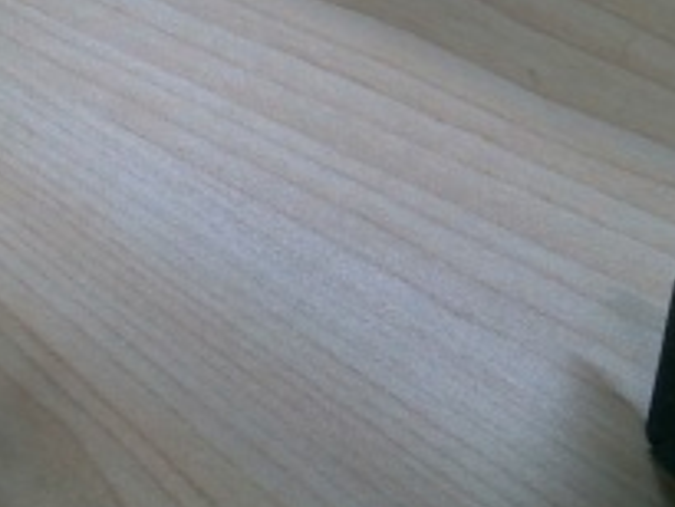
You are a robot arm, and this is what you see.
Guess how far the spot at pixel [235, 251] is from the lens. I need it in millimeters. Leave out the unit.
110
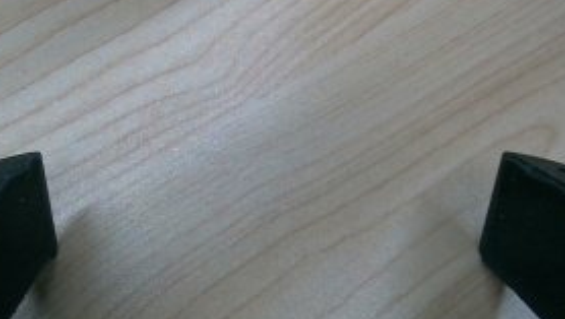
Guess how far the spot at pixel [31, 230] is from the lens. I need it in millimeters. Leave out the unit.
73
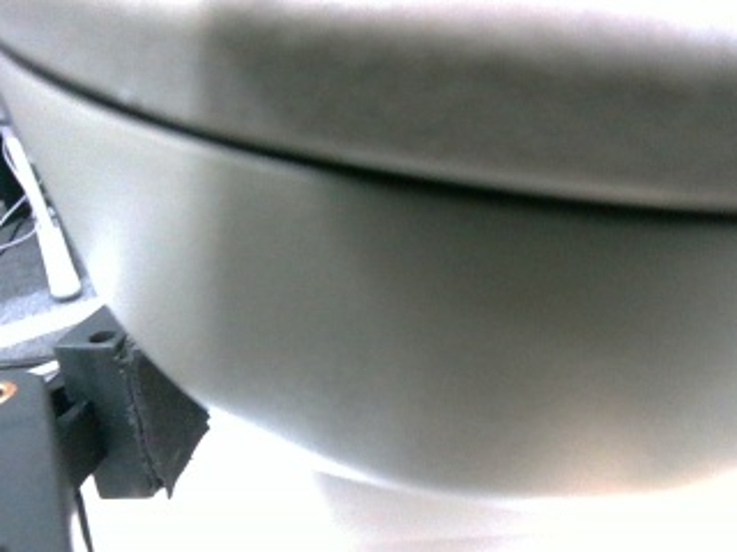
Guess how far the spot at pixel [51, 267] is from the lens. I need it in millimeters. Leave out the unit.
1552
